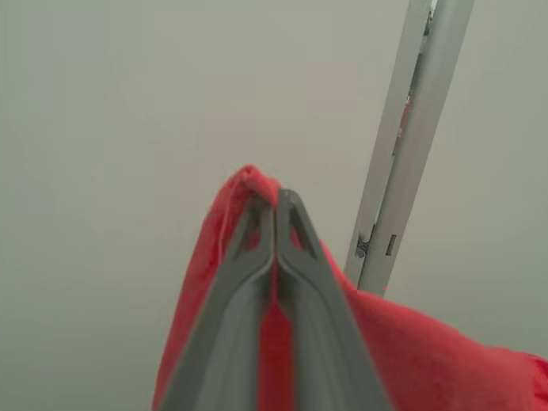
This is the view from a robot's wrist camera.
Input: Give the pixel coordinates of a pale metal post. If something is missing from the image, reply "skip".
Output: 421,91
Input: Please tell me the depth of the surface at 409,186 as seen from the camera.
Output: Approx. 514mm.
